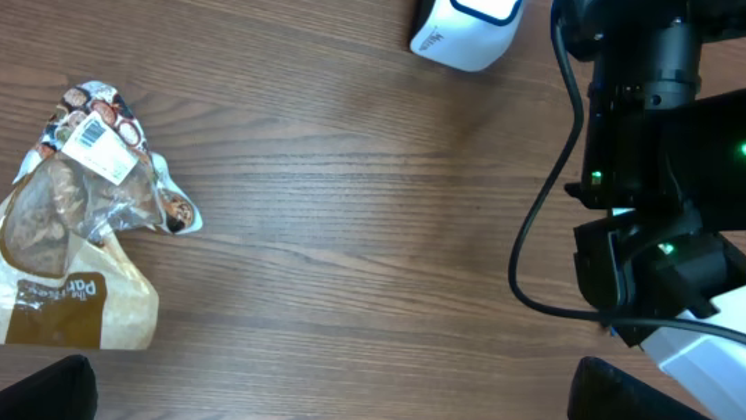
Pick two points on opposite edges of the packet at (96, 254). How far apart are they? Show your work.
Actual size ≈ 13.0 cm
Opposite edges: (6, 198), (155, 291)
Size in pixels = √((155 − 6)² + (291 − 198)²) = 176 px
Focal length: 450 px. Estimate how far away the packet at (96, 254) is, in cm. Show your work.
Distance = focal length × actual size ÷ size in pixels = 450 × 13.0 ÷ 176 = 33.2 cm
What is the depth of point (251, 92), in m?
0.43
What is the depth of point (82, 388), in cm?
9.1
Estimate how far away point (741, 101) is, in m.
0.23
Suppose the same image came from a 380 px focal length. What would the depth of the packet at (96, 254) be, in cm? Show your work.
Distance = focal length × actual size ÷ size in pixels = 380 × 13.0 ÷ 176 = 28.1 cm
